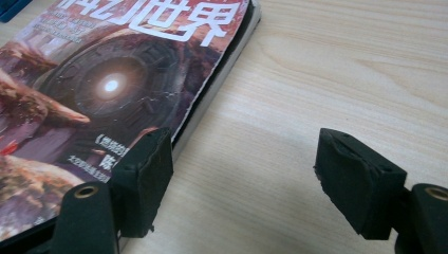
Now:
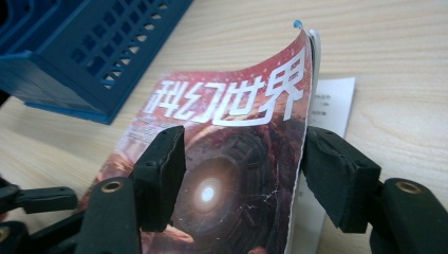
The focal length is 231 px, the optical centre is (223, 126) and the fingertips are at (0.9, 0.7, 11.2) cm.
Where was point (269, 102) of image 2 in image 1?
[191, 26]
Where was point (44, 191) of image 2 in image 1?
out of view
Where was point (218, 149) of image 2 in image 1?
[129, 50]
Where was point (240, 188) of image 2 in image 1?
[145, 85]
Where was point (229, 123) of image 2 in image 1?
[146, 30]
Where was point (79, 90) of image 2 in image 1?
out of view
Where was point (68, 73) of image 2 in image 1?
out of view
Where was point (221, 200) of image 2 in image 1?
[124, 92]
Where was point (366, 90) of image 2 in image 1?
[265, 24]
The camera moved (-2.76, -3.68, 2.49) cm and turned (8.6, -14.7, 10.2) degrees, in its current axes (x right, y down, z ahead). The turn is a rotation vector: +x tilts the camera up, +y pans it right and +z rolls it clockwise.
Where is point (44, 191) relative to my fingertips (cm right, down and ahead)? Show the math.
In image 1: out of view, so can't triangulate
Depth ≈ 18.7 cm
Right of the camera ≈ -14.7 cm
Down from the camera ≈ 5.3 cm
Offset = (right, down, depth) - fingertips = (-14.7, 5.3, 18.7) - (0.9, 0.7, 11.2) = (-15.6, 4.6, 7.5) cm
Would the fingertips close on that exact spot? no
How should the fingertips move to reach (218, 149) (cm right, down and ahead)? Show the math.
In image 1: (129, 50)
Lens distortion: small
Without the rotation = (129, 50) rotated by (-8.6, 14.7, -10.2) degrees = (187, 102)
Parallax in y = 102 - 149 = -47 px
Pixels from centre = 102 - 126 = -24 px
Depth = (focal length × move down - pixels from centre × move ahead) / parallax = (231 × (-3.68) - (-24) × 2.49) / (-47) = (-850.08 - (-59.76)) / (-47) = -790.32 / (-47) = 16.8 cm
Right of the camera = (x - centre x) × depth / focal length = (218 - 223) × 16.8 / 231 = -0.4 cm
Down from the camera = (y - centre y) × depth / focal length = (149 - 126) × 16.8 / 231 = 1.7 cm
Offset = (right, down, depth) - fingertips = (-0.4, 1.7, 16.8) - (0.9, 0.7, 11.2) = (-1.3, 1.0, 5.6) cm
Would the fingertips close on that exact spot? no
